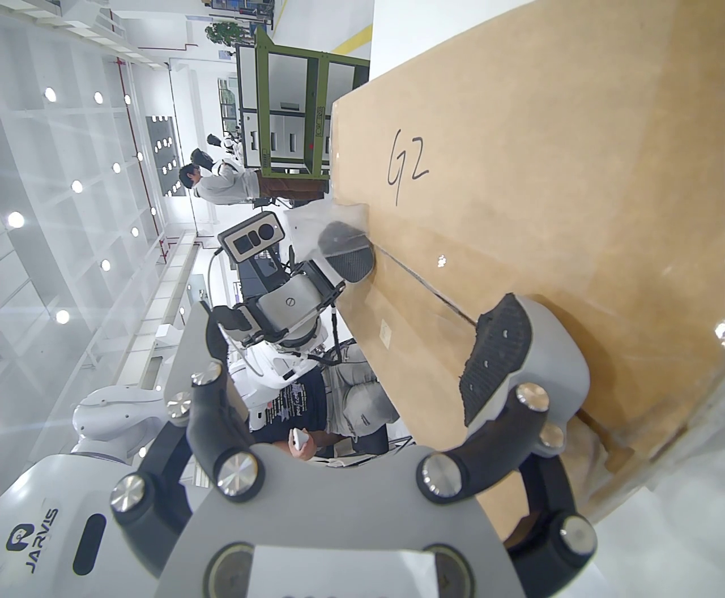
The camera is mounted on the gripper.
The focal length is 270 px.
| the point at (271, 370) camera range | 39 cm. |
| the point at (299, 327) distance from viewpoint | 29 cm. |
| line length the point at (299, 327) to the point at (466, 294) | 20 cm. |
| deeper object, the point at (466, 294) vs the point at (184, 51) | The point at (184, 51). |
